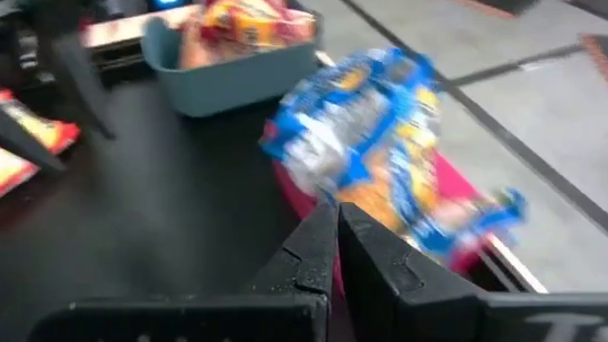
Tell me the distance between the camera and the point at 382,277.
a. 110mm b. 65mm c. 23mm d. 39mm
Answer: b. 65mm
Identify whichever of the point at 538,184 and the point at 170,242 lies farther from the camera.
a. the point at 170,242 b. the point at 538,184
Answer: b. the point at 538,184
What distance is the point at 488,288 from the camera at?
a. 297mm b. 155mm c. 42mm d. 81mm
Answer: a. 297mm
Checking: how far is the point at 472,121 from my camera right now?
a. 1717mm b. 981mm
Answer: a. 1717mm
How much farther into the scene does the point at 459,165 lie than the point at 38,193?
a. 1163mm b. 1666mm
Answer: a. 1163mm
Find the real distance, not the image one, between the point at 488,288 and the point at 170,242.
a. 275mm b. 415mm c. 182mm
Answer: a. 275mm
